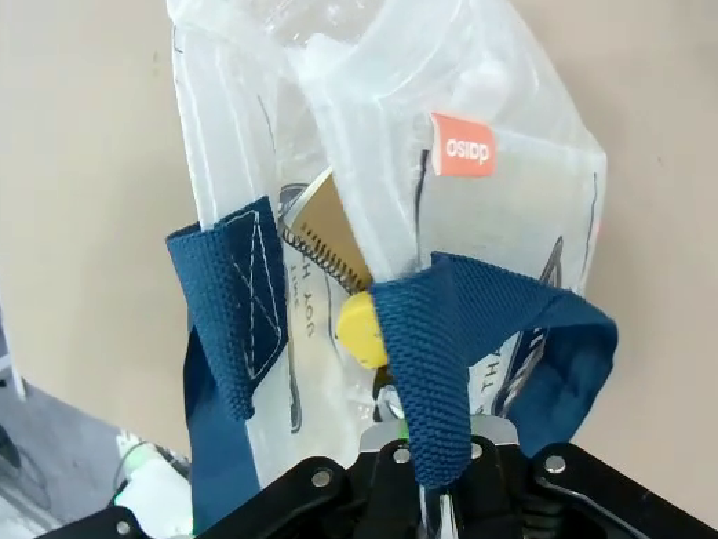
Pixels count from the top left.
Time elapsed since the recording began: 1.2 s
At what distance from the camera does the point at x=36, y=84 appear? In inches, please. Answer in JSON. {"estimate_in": 17}
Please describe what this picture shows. A black gripper is positioned at a translucent white bag with blue straps, which holds a spiral-bound brown notebook and a yellow object and rests on a beige surface.
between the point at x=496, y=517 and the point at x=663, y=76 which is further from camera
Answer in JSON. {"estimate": "point at x=663, y=76"}
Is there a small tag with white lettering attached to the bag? Yes, there is a small tag with white lettering on the bag.
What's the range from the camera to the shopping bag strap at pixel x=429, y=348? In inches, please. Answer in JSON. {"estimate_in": 4}
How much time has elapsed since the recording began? 1.2 seconds
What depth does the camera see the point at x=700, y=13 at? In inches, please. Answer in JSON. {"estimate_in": 10}
